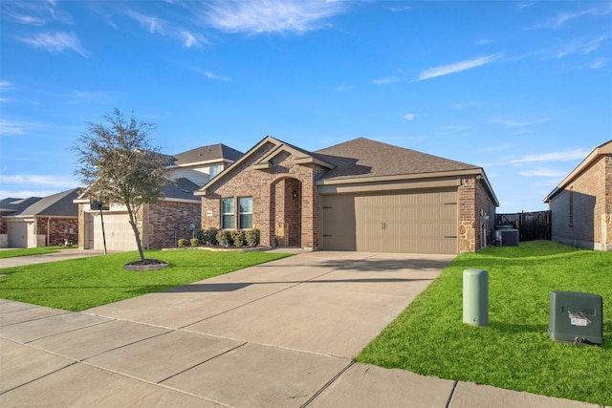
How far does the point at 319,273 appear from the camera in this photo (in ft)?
33.1

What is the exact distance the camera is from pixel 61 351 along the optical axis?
5.09 meters

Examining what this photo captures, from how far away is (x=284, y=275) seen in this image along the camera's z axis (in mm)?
10086

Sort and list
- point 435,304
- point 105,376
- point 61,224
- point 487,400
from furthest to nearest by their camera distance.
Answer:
1. point 61,224
2. point 435,304
3. point 105,376
4. point 487,400

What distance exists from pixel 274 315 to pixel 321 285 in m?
2.43

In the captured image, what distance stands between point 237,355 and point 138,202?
33.2ft

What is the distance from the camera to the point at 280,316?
6.35 meters

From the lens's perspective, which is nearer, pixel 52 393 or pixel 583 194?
pixel 52 393

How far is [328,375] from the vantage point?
402cm

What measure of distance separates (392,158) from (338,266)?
22.8 ft

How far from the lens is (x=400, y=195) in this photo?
14398mm

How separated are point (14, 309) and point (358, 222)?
11408 millimetres

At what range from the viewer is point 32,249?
25.1 m

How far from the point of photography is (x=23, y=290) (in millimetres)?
9695

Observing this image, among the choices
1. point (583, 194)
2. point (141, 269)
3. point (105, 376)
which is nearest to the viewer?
point (105, 376)

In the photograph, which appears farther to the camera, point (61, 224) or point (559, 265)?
point (61, 224)

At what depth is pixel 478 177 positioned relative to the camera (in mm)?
13062

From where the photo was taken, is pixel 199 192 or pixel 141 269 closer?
pixel 141 269

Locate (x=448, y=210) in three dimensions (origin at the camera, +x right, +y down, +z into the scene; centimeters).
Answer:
(535, 25, 1356)

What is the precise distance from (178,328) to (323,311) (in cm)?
248

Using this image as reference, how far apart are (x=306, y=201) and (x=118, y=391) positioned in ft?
40.1

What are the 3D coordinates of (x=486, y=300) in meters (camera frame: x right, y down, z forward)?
(2.59, 1.39, 5.20)

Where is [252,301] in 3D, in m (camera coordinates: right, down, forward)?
(-1.09, 2.01, 7.48)
